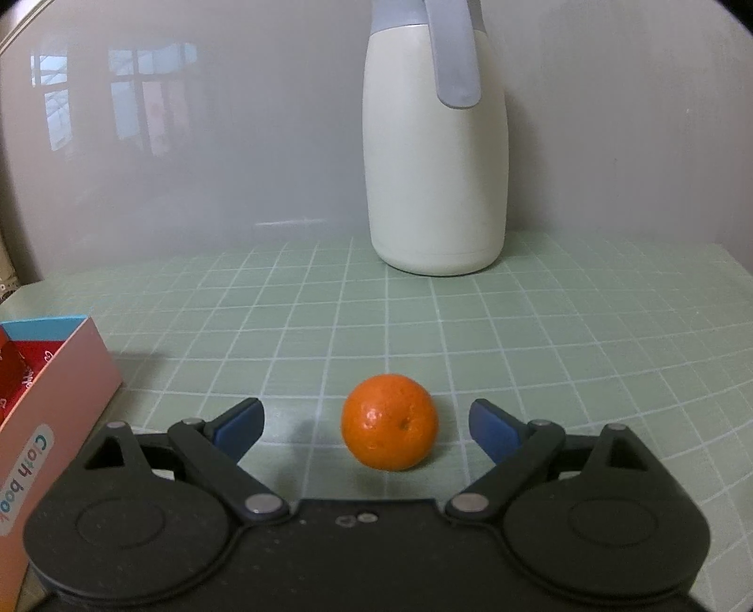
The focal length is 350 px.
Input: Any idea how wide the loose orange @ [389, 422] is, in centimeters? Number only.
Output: 4.2
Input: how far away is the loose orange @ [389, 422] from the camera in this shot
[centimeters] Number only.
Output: 13.7
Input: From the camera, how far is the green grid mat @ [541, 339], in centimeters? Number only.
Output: 21.9
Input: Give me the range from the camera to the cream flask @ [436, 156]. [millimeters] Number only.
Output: 236
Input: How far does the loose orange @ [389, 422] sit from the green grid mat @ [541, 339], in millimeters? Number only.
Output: 139
